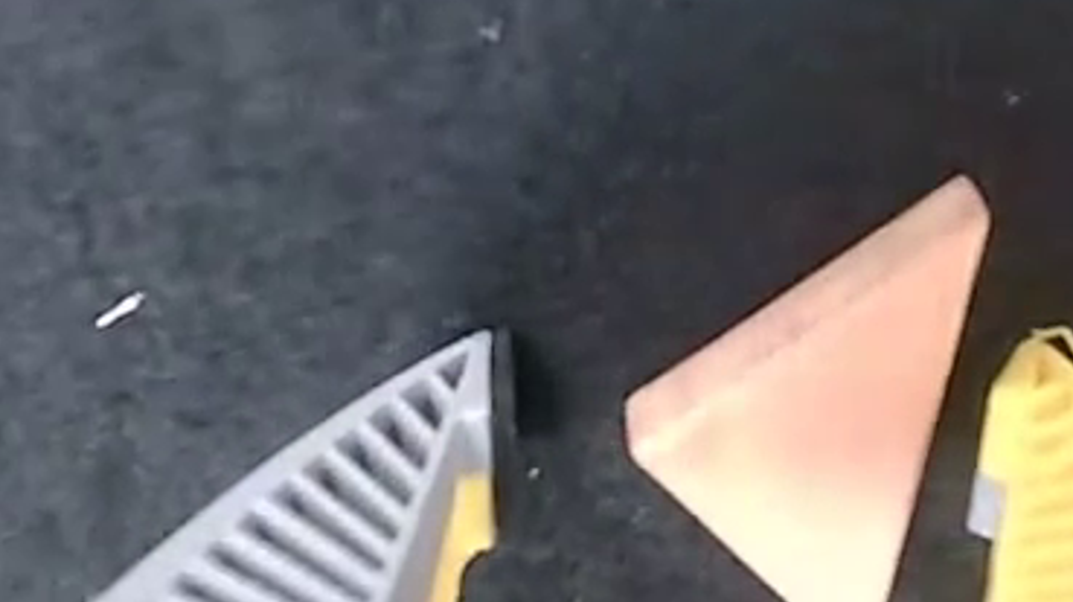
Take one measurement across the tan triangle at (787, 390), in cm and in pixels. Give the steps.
Real size ≈ 2.2 cm
Edge pixels: (682, 362), (932, 429)
Size in the image = sqrt((932 - 682)^2 + (429 - 362)^2) = 259 px
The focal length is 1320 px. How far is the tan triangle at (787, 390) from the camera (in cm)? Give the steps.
Distance from the camera = focal length * real size / size in the image = 1320 * 2.2 / 259 = 11.2 cm
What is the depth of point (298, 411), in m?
0.11
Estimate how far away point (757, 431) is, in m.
0.11
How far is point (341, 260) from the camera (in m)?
0.10
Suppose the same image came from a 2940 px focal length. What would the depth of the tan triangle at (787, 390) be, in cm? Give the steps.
Distance from the camera = focal length * real size / size in the image = 2940 * 2.2 / 259 = 25.0 cm
